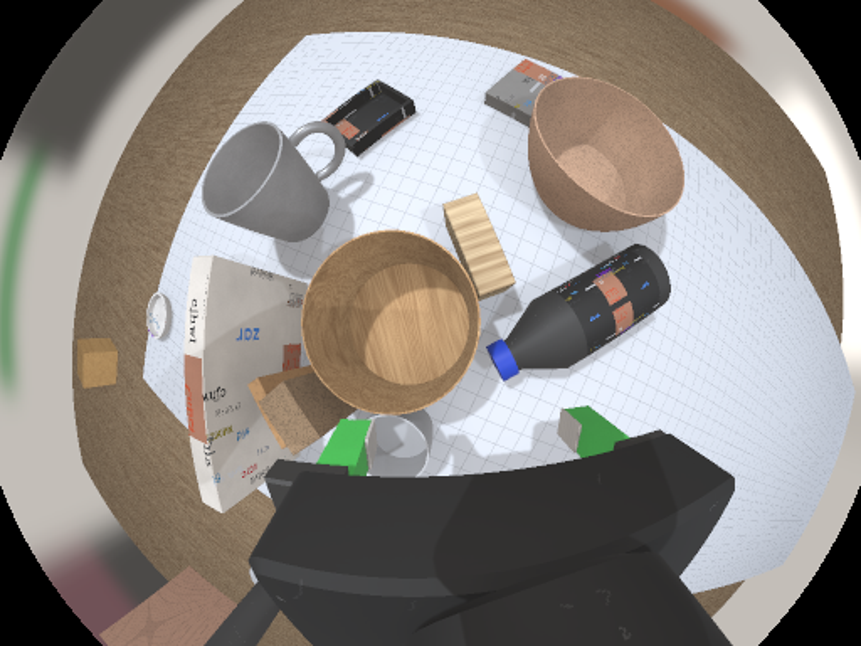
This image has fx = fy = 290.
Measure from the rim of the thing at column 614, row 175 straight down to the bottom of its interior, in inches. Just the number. 3.2
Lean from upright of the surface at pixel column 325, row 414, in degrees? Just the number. 0
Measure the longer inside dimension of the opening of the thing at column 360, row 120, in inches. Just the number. 2.9
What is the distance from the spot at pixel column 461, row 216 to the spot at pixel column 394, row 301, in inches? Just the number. 3.6
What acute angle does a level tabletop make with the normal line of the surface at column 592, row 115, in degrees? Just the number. 11
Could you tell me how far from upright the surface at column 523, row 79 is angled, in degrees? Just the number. 90
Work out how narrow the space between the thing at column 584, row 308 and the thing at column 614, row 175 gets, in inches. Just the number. 0.6
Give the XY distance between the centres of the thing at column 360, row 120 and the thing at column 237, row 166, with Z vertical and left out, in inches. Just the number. 5.0
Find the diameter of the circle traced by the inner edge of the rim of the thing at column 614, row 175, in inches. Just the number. 5.3
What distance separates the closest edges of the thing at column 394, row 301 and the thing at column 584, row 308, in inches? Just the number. 0.5
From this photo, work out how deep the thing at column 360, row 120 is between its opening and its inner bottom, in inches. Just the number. 0.6
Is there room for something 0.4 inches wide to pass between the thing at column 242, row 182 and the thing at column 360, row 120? Yes.
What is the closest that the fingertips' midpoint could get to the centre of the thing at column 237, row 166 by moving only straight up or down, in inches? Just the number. 9.2
